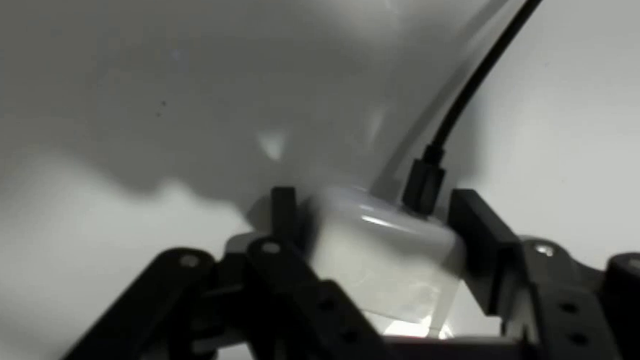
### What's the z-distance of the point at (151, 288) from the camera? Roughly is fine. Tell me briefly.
Depth: 11 cm.

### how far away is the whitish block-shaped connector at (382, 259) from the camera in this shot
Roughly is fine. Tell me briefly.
It's about 15 cm away.

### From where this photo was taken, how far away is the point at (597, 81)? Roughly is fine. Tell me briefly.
It's 18 cm away.

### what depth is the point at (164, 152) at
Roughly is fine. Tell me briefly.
Close to 16 cm.

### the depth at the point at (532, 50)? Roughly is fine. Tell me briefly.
The point at (532, 50) sits about 17 cm away.

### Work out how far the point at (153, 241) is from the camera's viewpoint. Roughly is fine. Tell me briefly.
17 cm from the camera.

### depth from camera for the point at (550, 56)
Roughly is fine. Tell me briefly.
17 cm or so.

